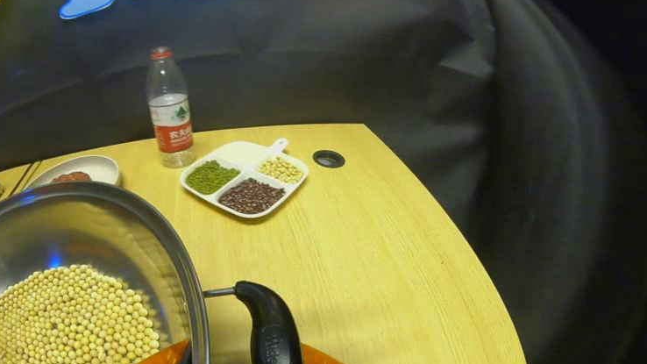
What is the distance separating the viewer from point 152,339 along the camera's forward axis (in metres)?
0.13

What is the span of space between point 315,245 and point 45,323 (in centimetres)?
29.5

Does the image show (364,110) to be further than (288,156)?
Yes

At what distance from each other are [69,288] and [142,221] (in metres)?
0.11

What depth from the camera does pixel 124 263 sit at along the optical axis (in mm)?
162

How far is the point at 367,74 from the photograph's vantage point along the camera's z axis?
1.887 ft

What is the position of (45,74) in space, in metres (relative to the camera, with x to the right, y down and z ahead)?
(-0.498, -0.289, 0.313)

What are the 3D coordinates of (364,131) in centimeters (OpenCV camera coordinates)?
(9.6, -12.9, 62.5)

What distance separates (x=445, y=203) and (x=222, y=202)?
616mm

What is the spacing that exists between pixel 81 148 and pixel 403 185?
65.2 cm

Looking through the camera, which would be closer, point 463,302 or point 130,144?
point 463,302

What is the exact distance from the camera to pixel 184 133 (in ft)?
1.31

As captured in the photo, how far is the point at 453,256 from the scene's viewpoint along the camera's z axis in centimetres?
34.2

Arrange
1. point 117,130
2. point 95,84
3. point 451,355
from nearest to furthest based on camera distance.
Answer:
point 451,355 < point 95,84 < point 117,130

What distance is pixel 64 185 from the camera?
14.9 cm

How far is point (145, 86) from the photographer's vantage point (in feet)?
1.44

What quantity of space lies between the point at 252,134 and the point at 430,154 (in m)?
0.43

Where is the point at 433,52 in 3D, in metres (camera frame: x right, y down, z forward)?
(0.279, -0.340, 0.552)

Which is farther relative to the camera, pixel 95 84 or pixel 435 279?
pixel 95 84

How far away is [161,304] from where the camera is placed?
0.478ft

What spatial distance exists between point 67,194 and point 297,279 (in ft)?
0.79

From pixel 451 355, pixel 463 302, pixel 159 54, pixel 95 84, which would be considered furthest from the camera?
pixel 95 84

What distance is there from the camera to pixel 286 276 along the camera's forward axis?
28.1cm
